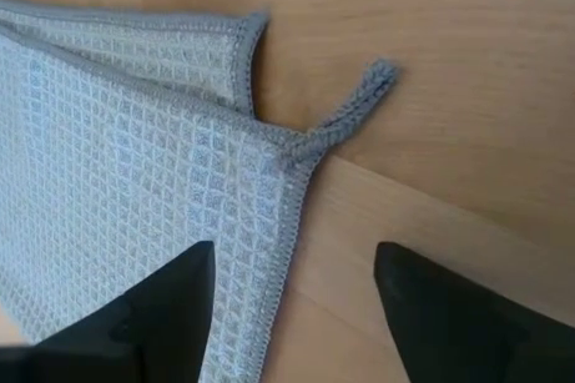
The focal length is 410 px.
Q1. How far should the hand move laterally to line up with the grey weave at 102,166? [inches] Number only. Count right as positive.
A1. -3.2

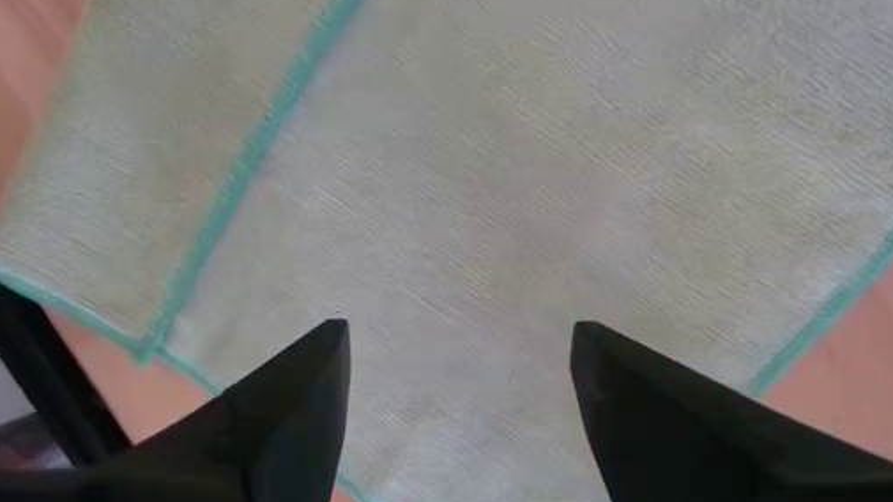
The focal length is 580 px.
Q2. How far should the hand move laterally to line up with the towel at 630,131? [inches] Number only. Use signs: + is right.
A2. 2.3

